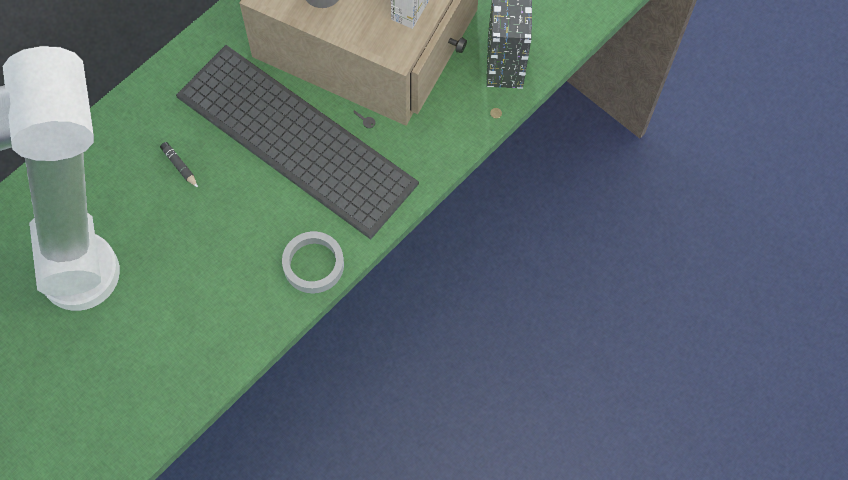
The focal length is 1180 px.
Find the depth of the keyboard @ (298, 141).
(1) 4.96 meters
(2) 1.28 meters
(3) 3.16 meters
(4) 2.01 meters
4
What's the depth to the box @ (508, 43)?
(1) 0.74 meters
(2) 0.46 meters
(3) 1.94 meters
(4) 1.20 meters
3
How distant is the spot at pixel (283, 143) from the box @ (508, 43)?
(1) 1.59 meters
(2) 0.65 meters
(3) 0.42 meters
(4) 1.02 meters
3
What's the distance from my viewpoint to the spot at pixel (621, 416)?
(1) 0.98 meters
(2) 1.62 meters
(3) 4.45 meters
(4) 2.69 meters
4
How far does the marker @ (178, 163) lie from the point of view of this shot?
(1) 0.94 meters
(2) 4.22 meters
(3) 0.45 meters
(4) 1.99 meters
4
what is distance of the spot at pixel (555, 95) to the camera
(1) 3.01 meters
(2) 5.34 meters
1
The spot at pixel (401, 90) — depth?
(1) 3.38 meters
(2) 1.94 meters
2
